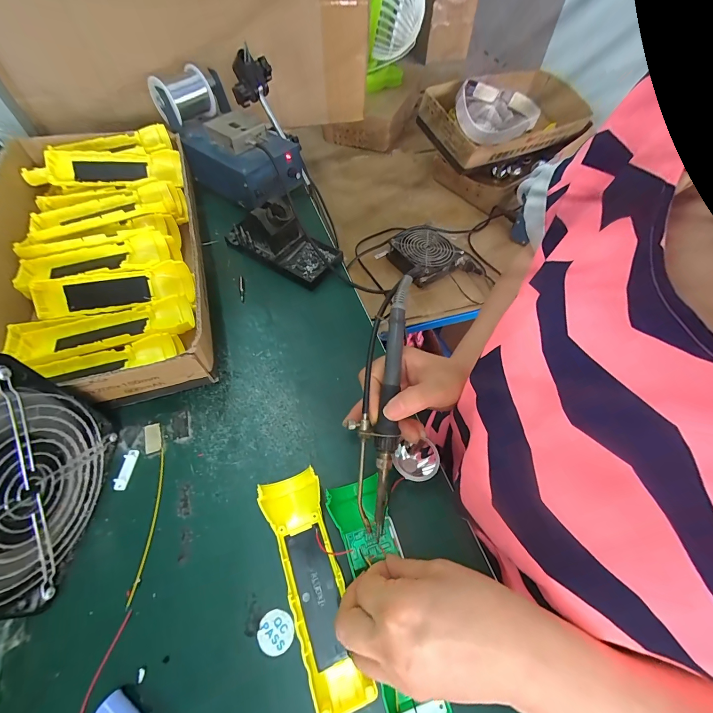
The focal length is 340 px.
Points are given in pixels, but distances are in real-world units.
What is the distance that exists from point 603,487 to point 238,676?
281 millimetres

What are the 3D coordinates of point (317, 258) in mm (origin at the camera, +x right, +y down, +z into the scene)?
(-56, -142, 484)

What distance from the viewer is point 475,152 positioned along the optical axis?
2.595 ft

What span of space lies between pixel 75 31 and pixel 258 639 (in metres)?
0.91

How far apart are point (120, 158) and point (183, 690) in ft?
2.02

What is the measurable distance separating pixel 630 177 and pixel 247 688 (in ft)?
1.42

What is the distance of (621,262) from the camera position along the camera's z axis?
191 mm

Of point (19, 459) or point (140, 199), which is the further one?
point (140, 199)

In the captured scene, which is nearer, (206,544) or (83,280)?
(206,544)

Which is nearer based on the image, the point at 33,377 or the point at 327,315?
the point at 33,377

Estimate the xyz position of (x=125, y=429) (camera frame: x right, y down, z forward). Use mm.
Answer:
(-237, 75, 343)

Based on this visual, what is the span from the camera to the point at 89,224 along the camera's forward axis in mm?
424

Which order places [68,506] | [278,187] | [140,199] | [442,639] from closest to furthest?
[442,639] < [68,506] < [140,199] < [278,187]

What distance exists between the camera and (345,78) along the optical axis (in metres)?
0.68

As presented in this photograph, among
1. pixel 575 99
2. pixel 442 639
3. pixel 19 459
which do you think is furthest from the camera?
pixel 575 99

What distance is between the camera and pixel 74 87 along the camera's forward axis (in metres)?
0.75

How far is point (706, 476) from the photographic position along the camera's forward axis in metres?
0.14

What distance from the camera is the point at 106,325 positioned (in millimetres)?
374

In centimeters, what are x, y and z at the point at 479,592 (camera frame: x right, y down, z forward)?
(6.9, 13.3, 18.9)

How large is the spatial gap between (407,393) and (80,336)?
1.205 ft

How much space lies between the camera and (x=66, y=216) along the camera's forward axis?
0.44m

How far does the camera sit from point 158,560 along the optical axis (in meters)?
0.28

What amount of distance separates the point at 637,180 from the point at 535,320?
9.8 cm
